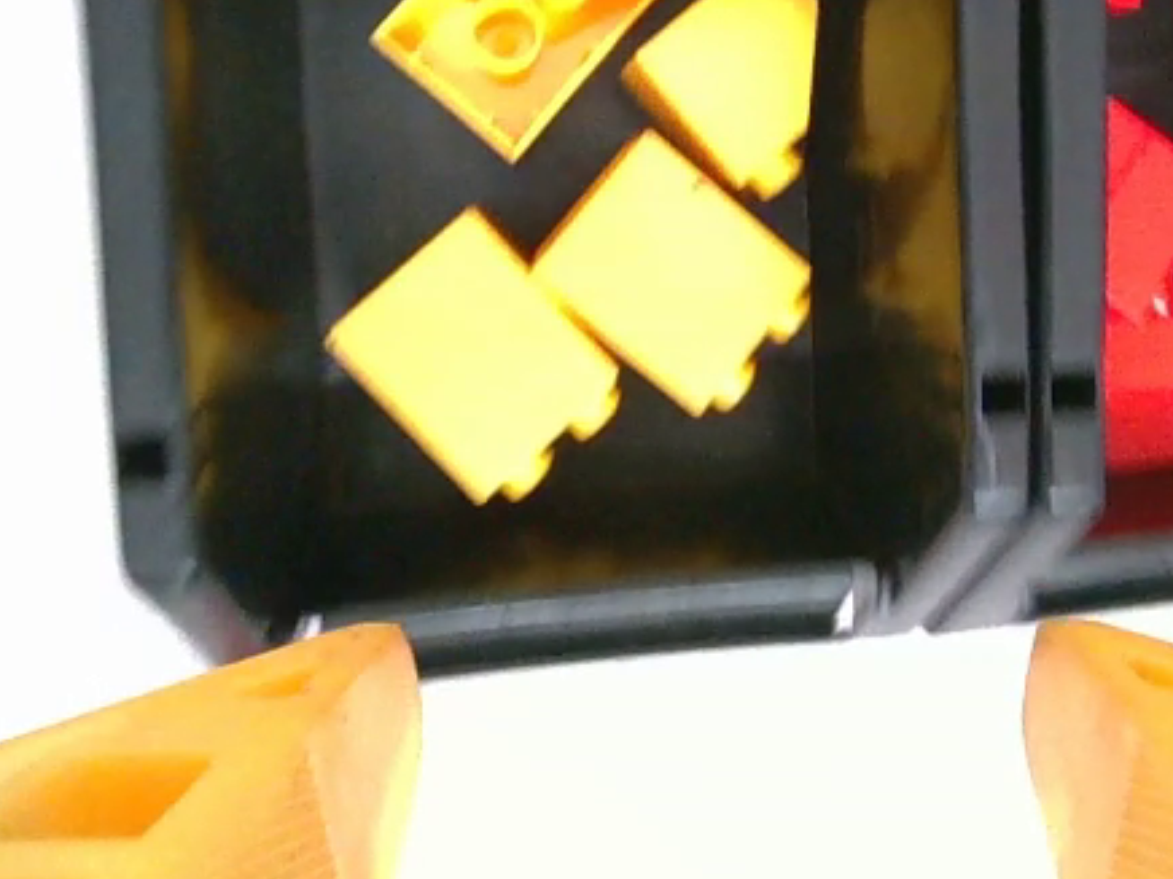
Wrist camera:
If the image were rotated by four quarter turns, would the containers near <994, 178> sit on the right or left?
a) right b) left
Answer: a
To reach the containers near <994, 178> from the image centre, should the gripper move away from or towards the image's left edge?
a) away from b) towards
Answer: a
